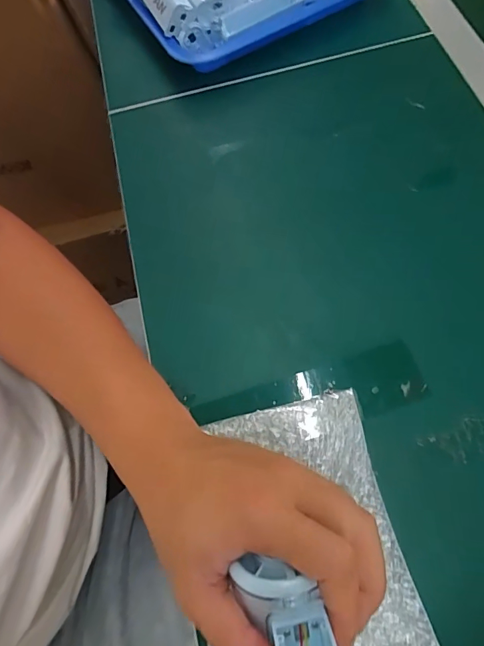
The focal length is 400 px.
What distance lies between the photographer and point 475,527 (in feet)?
0.84

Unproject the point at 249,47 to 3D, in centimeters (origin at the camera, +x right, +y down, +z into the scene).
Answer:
(0.8, -27.7, 38.3)

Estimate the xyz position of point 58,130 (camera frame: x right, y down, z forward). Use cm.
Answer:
(-23.6, -25.3, 52.6)

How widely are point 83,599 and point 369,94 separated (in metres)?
0.53

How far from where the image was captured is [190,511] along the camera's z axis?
210 millimetres

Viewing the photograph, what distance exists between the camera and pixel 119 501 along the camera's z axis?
1.370ft

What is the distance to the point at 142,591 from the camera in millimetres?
392

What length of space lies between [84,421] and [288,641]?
164 millimetres

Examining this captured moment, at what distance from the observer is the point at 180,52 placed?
1.221 ft

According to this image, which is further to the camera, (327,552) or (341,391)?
(341,391)

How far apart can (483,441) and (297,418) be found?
12.5cm

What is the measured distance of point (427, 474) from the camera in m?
0.27

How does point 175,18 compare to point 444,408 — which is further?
point 175,18

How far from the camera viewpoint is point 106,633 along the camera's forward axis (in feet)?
1.27

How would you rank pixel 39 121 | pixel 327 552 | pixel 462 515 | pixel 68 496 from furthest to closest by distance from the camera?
1. pixel 39 121
2. pixel 68 496
3. pixel 462 515
4. pixel 327 552

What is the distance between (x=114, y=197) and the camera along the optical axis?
637 millimetres

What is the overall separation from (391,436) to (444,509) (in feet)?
0.18

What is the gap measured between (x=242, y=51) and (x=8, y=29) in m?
0.25

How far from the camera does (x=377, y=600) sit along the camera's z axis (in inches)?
8.03

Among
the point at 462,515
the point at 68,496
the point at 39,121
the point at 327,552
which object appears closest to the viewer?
the point at 327,552

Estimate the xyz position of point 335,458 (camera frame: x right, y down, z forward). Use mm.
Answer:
(63, 89, 273)

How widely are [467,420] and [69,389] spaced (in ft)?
0.89

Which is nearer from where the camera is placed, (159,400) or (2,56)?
(159,400)
